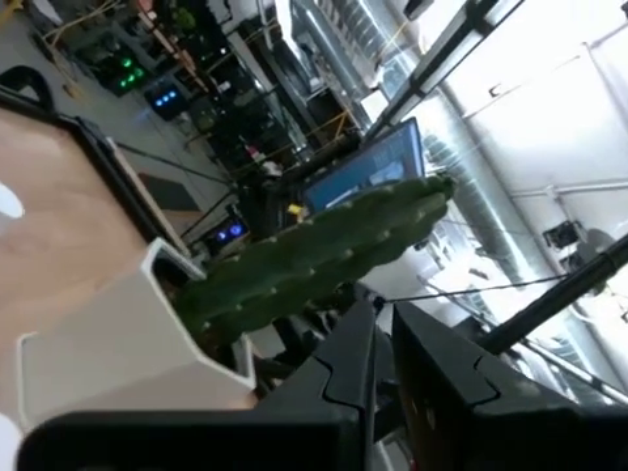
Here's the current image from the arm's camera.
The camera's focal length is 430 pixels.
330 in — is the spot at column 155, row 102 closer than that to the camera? Yes
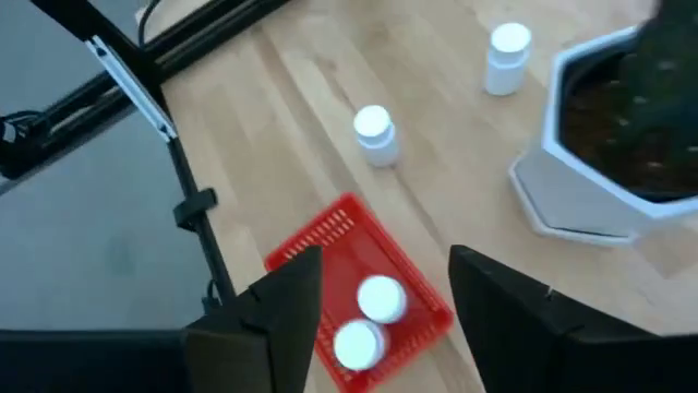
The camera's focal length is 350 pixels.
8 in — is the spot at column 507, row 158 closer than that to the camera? No
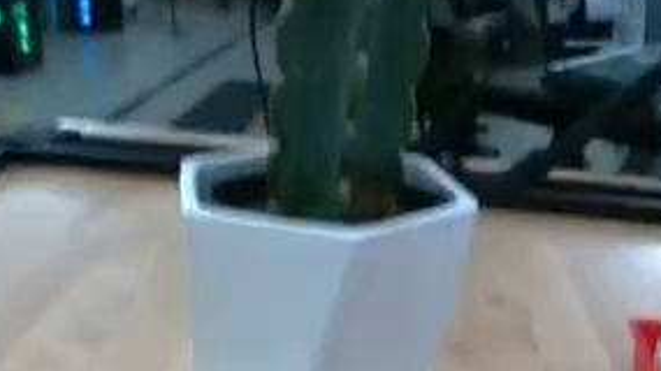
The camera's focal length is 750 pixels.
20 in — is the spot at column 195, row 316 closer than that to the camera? Yes
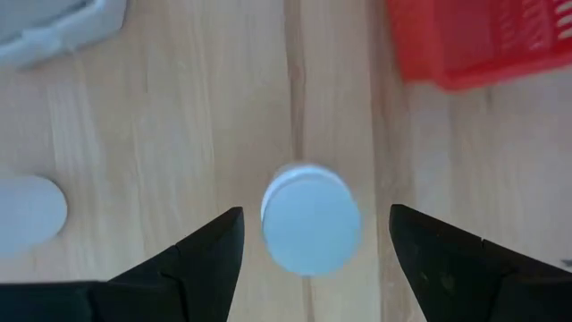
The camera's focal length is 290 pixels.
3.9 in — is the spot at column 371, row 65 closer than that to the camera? No
